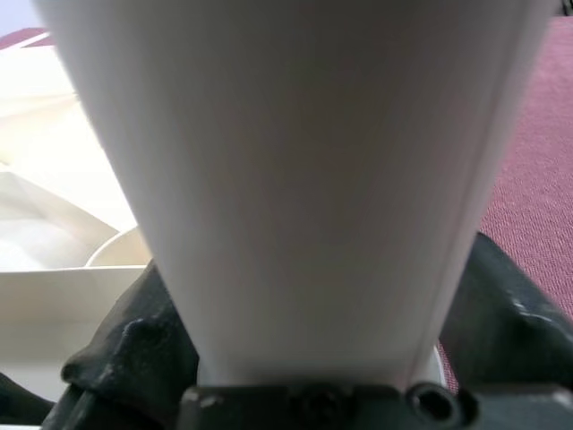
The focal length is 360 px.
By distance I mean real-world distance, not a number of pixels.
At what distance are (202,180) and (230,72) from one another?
0.054 ft

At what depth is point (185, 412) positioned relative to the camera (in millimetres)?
64

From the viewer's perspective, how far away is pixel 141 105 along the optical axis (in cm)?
5.2

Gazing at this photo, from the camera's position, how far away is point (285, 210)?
56 mm

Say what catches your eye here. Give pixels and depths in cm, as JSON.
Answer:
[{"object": "leg", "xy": [295, 180], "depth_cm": 5.3}]

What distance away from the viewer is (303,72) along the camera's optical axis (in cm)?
4.7

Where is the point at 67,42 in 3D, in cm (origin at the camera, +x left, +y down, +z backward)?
(3.2, -2.5, -5.3)

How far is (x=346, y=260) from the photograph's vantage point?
6.0cm

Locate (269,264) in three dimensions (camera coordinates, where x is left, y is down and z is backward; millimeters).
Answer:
(3, 9, -60)

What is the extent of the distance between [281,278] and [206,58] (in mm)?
36

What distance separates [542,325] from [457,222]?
0.02 meters

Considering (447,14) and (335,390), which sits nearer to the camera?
(447,14)

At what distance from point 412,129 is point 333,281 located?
28mm

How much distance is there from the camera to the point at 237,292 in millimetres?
64

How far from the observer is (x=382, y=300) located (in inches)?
2.57

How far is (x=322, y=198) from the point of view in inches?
2.14

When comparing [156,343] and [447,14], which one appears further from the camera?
[156,343]
